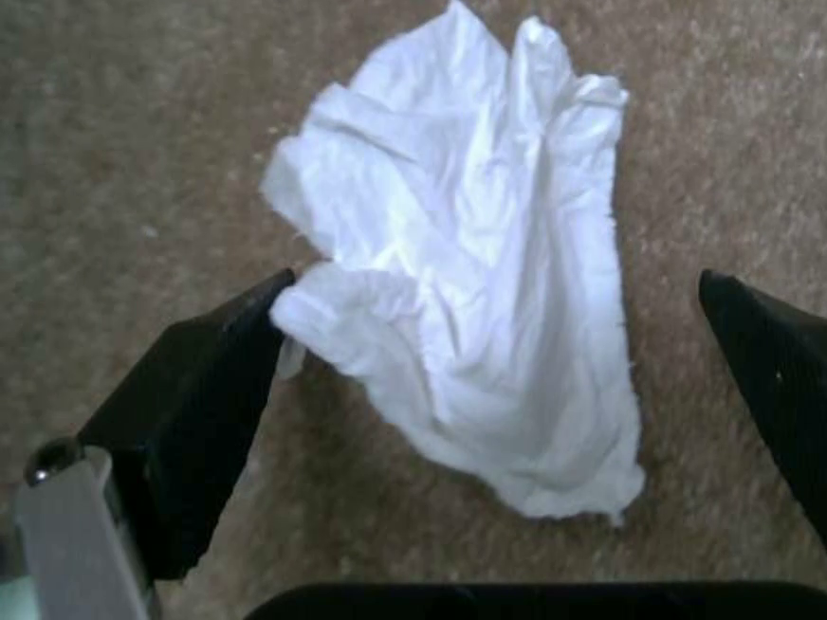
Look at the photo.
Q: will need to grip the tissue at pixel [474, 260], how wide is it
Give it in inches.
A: 2.9
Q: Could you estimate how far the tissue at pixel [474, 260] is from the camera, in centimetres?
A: 11.0
